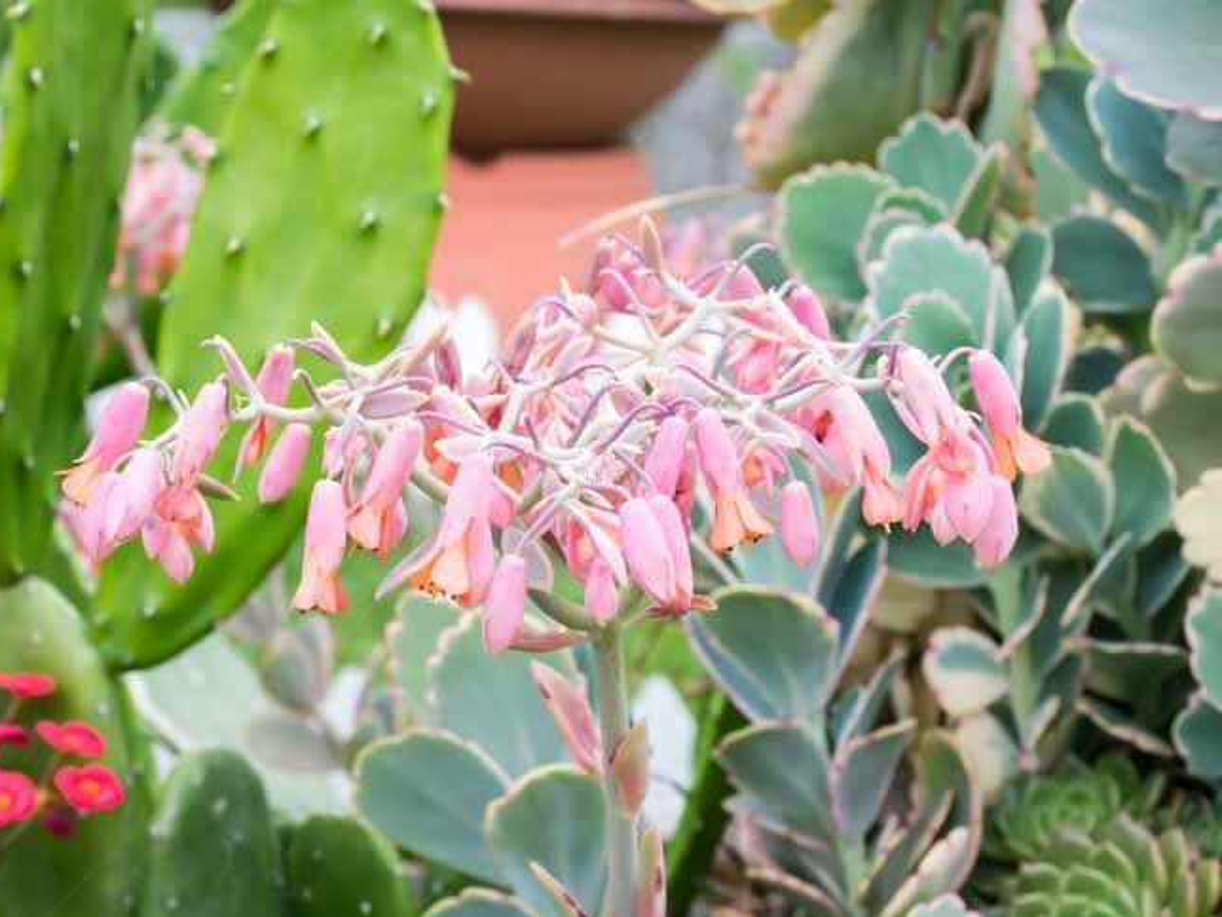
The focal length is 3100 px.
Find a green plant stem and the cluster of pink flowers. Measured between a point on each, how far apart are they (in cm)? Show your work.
Green plant stem: at (615, 823), depth ≈ 70.2 cm
Cluster of pink flowers: at (572, 447), depth ≈ 67.5 cm
Difference in the image plane ≈ 8.5 cm
Depth difference = 70.2 − 67.5 = 2.7 cm
Total distance = √(difference in the image plane² + depth difference²) = √(8.5² + 2.7²) = 8.9 cm
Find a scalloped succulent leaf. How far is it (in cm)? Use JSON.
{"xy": [551, 840], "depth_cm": 79.5}
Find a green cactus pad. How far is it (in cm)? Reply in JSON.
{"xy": [213, 895], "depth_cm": 88.7}
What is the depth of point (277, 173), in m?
0.931
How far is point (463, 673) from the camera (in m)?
0.868
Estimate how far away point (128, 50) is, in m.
0.920
